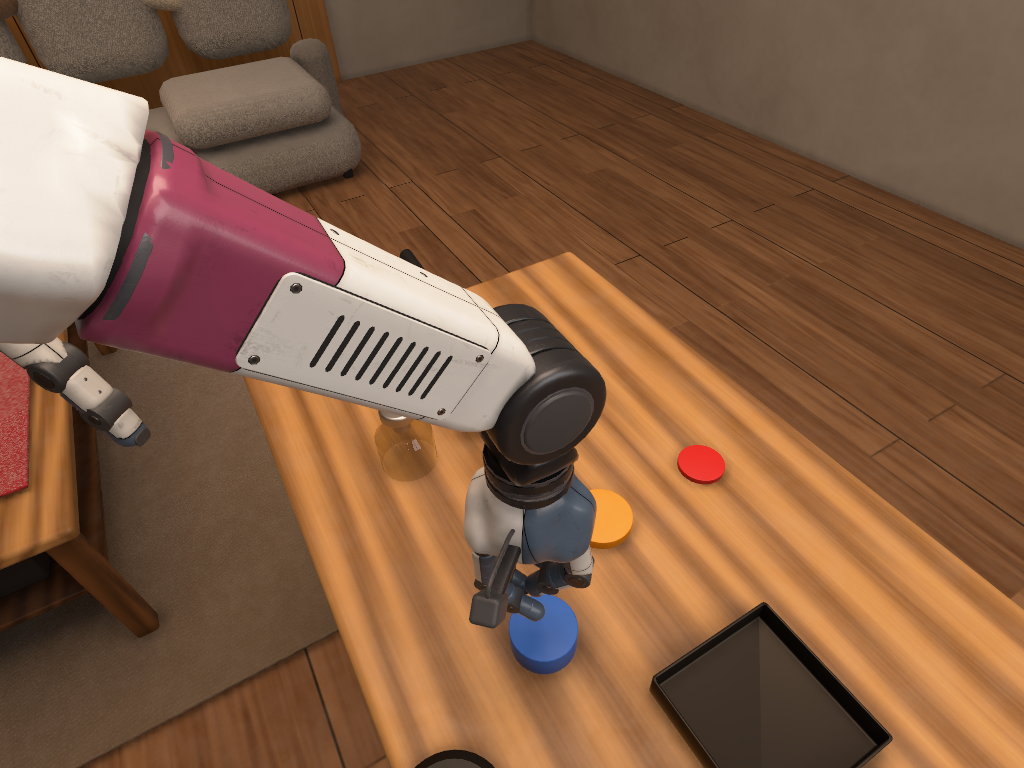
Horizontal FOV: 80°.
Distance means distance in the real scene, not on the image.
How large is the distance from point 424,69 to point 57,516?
13.762ft

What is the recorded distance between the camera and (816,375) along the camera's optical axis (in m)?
1.992

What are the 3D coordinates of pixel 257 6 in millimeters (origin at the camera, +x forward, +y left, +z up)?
(3105, 1293, 1919)

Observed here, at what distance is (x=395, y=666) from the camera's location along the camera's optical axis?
1.930ft

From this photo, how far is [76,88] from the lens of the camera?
174 millimetres

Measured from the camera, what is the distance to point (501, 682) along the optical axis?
22.57 inches

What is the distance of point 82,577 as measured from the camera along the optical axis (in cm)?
125.0

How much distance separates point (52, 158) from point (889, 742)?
652 mm

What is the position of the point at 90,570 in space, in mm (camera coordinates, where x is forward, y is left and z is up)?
(1250, 862, -382)

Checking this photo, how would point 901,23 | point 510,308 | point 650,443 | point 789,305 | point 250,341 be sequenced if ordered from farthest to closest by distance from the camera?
point 901,23, point 789,305, point 650,443, point 510,308, point 250,341

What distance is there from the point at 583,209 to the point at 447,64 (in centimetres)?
243.4

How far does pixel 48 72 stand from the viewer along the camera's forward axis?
0.561 feet

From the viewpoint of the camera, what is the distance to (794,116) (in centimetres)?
312.9

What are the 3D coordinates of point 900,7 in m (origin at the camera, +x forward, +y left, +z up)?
(2.522, -1.603, 1.554)

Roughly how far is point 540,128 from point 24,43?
2.914 metres

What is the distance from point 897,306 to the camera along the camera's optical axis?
223.3 centimetres

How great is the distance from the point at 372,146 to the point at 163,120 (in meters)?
1.049

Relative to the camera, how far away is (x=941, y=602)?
2.003ft

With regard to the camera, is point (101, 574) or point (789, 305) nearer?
point (101, 574)

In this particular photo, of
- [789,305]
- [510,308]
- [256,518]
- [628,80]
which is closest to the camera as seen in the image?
[510,308]

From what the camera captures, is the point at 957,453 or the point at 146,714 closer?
the point at 146,714

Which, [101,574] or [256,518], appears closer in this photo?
[101,574]

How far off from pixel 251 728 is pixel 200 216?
1430 mm
